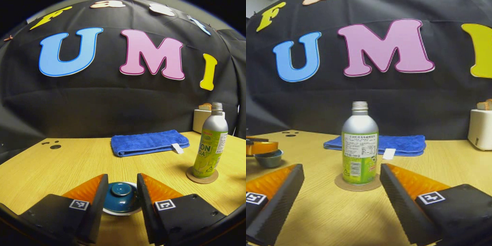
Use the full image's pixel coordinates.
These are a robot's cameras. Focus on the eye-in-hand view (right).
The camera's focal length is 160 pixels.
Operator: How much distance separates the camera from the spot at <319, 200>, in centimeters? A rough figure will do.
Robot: The spot at <319, 200> sits about 22 centimeters away.
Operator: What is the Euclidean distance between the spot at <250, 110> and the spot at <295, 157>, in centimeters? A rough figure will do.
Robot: My estimate is 60 centimeters.
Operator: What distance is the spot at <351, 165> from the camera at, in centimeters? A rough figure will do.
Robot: 26 centimeters, roughly.
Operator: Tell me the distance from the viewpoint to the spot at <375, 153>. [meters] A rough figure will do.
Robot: About 0.26 meters.
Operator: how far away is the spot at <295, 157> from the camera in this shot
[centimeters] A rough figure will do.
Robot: I'd estimate 42 centimeters.
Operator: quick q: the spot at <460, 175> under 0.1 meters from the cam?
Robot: nope
